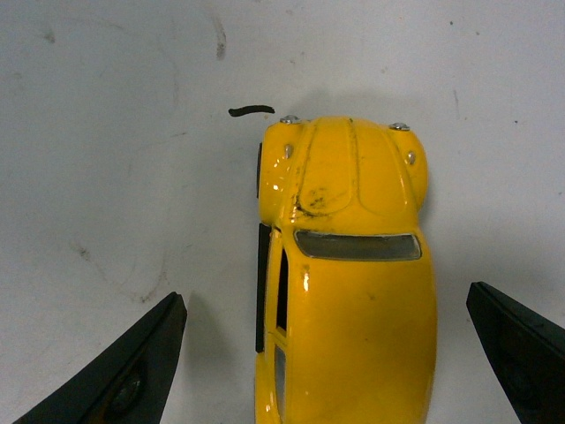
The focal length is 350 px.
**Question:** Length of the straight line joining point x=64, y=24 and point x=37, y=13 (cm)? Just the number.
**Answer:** 0.8

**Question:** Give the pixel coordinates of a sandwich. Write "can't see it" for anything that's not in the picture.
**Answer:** can't see it

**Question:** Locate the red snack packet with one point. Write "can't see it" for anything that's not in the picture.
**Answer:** can't see it

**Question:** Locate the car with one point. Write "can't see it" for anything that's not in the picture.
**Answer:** x=348, y=283

